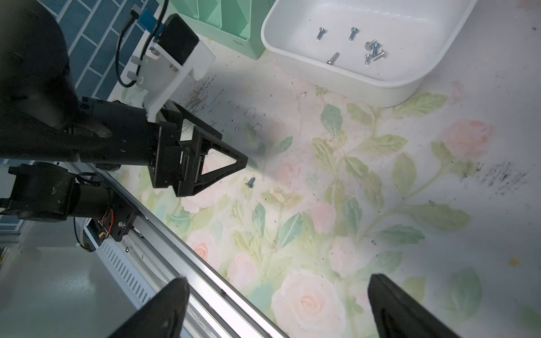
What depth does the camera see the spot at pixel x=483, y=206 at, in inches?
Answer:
The camera is 8.2 inches from the spot at pixel x=483, y=206.
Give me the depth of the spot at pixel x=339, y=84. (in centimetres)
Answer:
It's roughly 26.5 centimetres from the lens.
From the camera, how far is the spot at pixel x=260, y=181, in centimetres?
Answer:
Roughly 31.3 centimetres.
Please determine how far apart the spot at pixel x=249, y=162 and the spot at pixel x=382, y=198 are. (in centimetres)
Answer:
Somewhere around 20.4 centimetres.
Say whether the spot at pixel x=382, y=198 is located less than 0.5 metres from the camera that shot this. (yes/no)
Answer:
Yes
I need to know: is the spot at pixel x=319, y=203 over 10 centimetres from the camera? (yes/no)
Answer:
Yes
